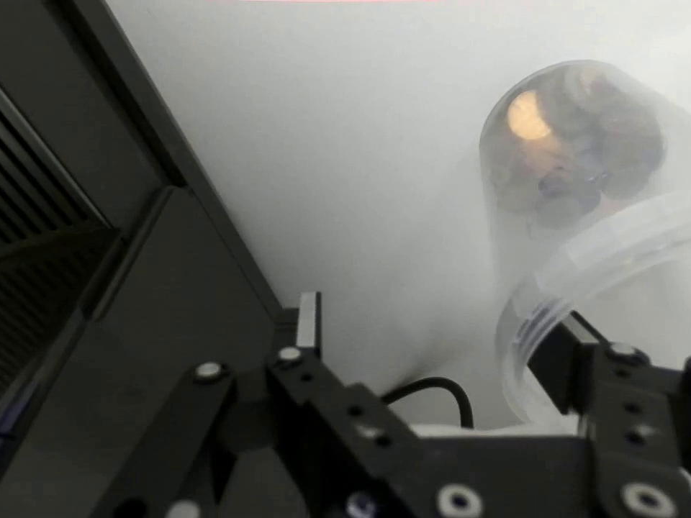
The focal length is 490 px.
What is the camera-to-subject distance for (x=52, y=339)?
0.146 meters

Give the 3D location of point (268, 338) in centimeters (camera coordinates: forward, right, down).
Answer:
(28.6, -4.5, 4.6)

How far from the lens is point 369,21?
0.209 m

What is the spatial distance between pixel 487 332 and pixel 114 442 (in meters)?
0.246

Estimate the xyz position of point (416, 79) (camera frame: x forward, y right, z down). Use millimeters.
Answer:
(225, 32, -81)

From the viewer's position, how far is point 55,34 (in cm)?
17.8

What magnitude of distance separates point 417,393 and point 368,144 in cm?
21.2

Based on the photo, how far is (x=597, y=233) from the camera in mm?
124

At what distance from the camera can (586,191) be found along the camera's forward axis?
144 mm

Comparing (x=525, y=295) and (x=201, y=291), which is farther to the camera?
(x=201, y=291)

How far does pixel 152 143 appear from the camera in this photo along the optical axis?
0.729ft

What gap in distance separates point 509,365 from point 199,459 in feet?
0.308

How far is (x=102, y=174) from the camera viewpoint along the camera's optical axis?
0.612 feet

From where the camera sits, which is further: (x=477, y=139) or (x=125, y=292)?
(x=477, y=139)

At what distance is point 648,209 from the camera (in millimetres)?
120

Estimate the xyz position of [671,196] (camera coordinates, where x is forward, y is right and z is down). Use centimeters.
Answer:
(12.0, 7.7, -1.5)

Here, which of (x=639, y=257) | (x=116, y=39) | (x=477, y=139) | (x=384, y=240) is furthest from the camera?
(x=384, y=240)

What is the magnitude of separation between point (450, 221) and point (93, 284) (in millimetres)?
183

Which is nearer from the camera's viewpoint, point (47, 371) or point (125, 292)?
point (47, 371)

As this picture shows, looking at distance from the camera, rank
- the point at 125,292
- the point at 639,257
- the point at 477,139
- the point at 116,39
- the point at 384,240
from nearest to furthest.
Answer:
the point at 639,257, the point at 125,292, the point at 116,39, the point at 477,139, the point at 384,240

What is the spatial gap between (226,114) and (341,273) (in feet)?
0.385

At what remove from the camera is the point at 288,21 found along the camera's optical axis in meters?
0.210

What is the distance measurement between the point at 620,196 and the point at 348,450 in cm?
9.8
